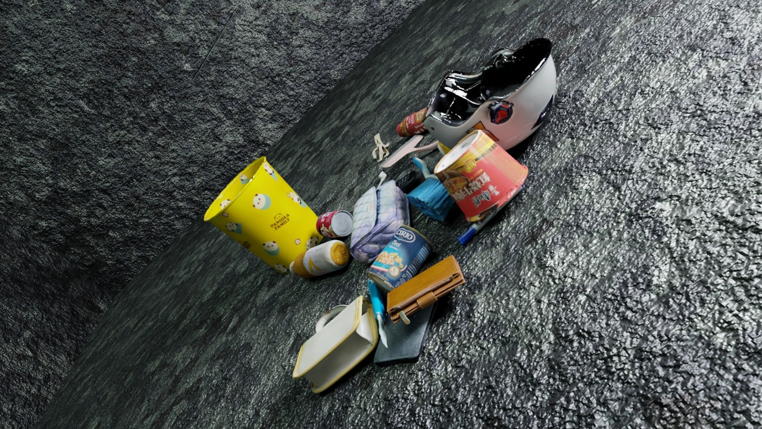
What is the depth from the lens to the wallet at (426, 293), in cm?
87.3
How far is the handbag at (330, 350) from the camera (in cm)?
97.7
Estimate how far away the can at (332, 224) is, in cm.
137.7
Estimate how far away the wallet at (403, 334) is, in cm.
87.8
